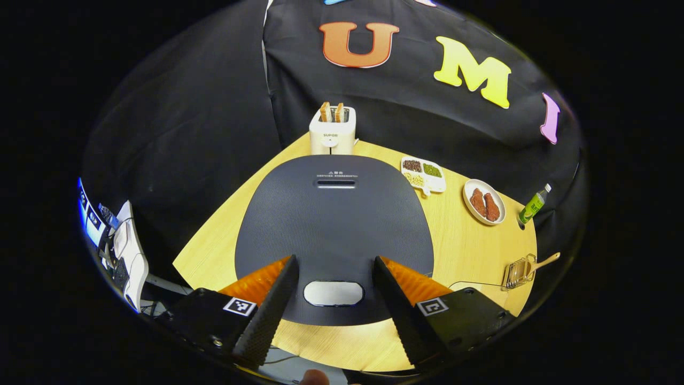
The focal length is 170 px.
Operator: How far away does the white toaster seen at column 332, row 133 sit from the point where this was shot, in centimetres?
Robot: 37.5 centimetres
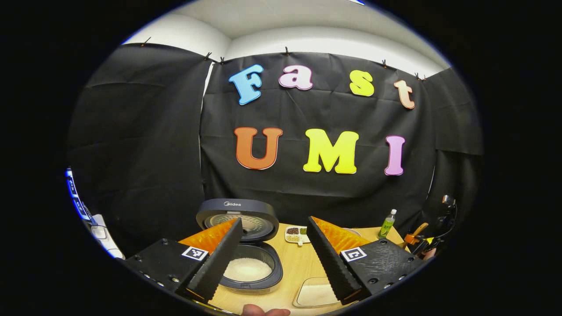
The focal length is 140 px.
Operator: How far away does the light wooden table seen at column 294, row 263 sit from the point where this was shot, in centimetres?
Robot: 41.0 centimetres
